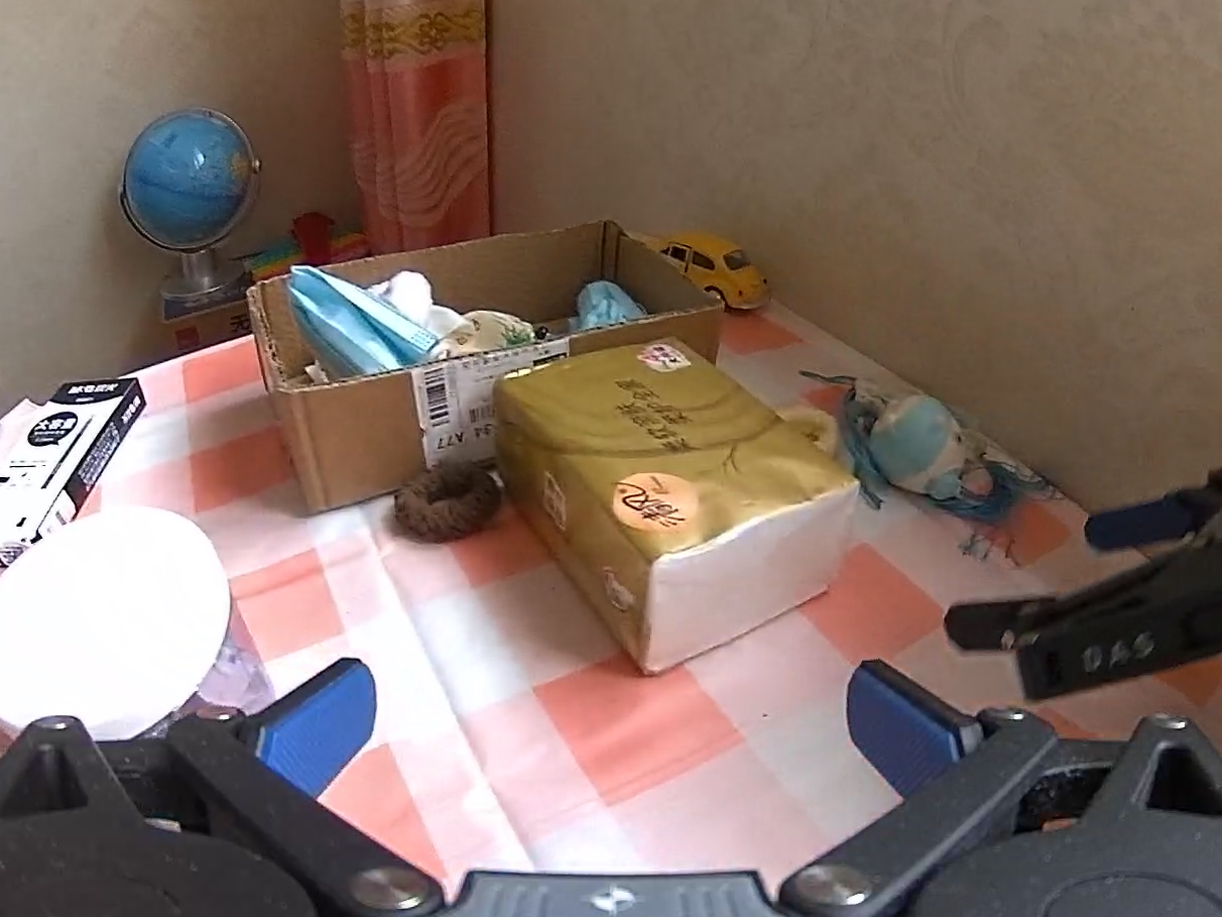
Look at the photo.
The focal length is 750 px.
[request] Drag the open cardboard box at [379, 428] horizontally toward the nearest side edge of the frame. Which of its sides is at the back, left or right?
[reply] right
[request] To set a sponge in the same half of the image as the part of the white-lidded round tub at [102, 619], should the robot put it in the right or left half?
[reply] left
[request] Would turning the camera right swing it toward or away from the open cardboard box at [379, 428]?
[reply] away from
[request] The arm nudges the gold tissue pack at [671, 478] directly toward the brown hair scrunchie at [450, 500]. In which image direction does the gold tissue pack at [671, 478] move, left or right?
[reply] left
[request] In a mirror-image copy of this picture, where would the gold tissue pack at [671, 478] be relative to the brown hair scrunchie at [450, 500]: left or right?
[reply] left
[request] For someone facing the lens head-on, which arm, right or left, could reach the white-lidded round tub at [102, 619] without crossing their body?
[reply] right
